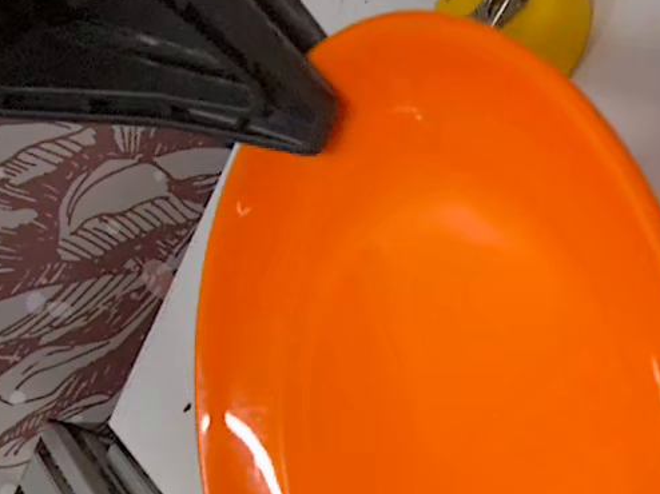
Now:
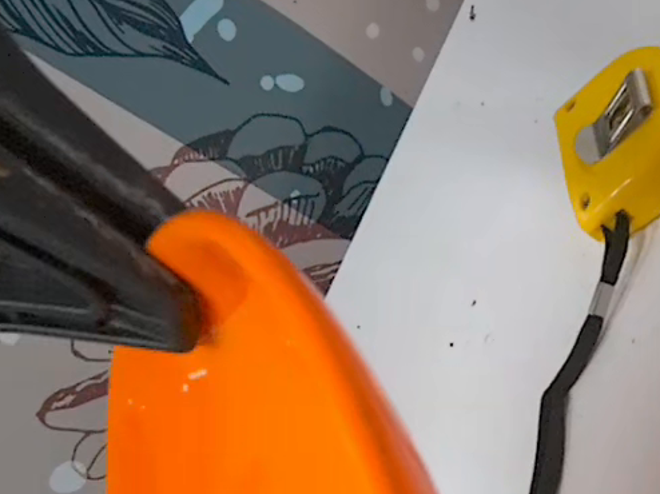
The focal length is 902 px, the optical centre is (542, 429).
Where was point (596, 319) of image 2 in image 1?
hidden
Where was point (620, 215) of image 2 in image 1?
hidden
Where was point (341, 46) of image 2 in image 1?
out of view
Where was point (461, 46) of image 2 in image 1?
out of view
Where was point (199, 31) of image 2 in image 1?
out of view
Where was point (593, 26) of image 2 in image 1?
out of view
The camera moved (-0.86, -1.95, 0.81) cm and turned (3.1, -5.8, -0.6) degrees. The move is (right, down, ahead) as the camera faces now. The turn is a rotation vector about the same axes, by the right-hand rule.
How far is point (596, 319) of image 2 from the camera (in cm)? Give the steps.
Match in image 1: hidden, so can't triangulate
Depth by eye ≈ 31.4 cm
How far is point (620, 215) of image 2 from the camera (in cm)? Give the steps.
Match in image 1: hidden, so can't triangulate
Depth by eye ≈ 31.0 cm
